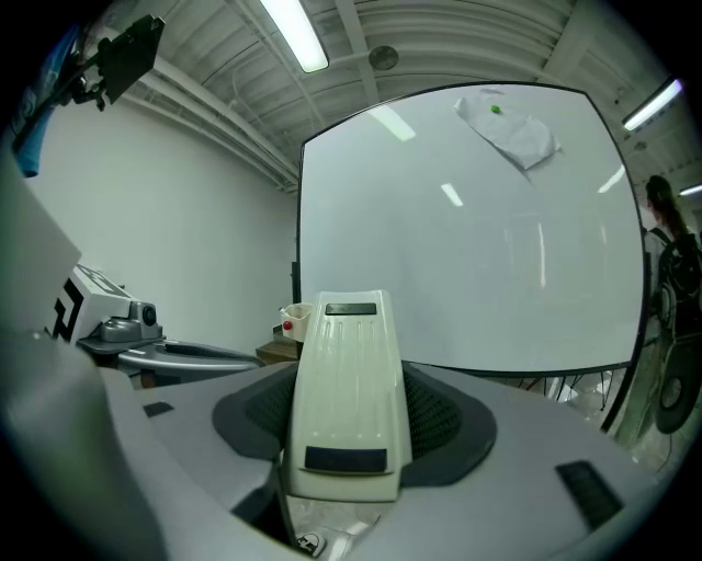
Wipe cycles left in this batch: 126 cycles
Tell me how far into the scene the spot at (346, 374) sits, measured from the camera. Give it in cm. 8.8 cm
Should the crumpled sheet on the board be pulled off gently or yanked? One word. Gently
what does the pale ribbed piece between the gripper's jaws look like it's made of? It looks like hard molded plastic.
Between the whiteboard at (472, 242) and the spot at (346, 374), what's the distance (cm)? 42.7 cm
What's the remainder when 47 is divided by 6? The remainder is 5.
Tell me how far it is between pixel (498, 250) and pixel (366, 289). Give it in cm. 37.5 cm
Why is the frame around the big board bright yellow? The board's frame isn't yellow, it's black.
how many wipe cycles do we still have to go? There are 126 wipe cycles left in this batch.
